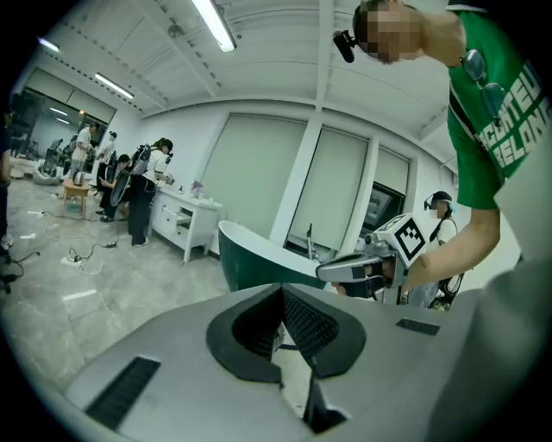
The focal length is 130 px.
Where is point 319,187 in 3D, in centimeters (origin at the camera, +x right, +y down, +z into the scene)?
(58.6, -48.4, 184.5)

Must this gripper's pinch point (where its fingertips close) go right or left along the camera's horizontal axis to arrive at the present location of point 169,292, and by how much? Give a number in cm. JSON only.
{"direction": "left", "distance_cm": 97.1}

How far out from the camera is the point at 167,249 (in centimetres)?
145.8

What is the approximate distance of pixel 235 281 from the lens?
1073mm

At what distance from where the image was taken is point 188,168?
6.482 ft

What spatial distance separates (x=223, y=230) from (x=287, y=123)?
1989mm

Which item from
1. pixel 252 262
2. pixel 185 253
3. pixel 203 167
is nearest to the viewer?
pixel 252 262

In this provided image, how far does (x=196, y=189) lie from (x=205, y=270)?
1.22 m

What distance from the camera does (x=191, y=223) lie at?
1397 millimetres

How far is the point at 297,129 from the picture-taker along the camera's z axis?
188.7 cm

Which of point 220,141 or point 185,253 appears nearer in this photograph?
point 185,253

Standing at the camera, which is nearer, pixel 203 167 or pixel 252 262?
pixel 252 262

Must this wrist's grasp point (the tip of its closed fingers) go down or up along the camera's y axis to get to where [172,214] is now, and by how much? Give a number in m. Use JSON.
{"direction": "up", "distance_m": 0.121}

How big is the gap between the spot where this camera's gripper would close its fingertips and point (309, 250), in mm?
1636

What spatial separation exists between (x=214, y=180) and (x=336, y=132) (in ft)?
7.27

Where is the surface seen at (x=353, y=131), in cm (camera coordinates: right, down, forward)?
(117.3, -142.4, 168.6)

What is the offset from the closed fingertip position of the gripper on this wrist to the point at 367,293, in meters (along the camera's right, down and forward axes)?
(0.152, 0.078, 0.083)

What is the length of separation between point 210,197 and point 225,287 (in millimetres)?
1500

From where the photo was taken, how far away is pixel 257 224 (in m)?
1.93

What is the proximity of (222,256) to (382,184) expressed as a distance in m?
2.37

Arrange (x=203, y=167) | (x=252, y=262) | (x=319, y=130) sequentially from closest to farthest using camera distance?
1. (x=252, y=262)
2. (x=319, y=130)
3. (x=203, y=167)

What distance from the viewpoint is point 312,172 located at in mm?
1862

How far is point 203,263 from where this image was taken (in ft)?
5.15

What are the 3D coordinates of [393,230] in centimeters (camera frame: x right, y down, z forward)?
(17.3, 1.4, 16.1)

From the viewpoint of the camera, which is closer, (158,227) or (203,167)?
(158,227)

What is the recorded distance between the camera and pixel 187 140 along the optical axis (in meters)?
2.02

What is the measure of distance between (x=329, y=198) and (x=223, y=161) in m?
1.87
